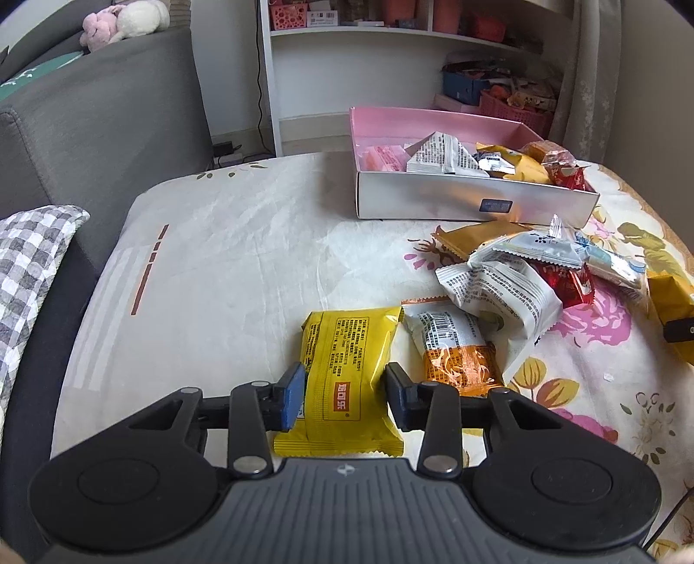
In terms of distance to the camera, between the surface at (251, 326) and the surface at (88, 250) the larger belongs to the surface at (88, 250).
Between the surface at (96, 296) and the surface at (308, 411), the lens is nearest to the surface at (308, 411).
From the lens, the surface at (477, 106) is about 92.1 cm away.
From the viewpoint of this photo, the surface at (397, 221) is 27.7 cm away.
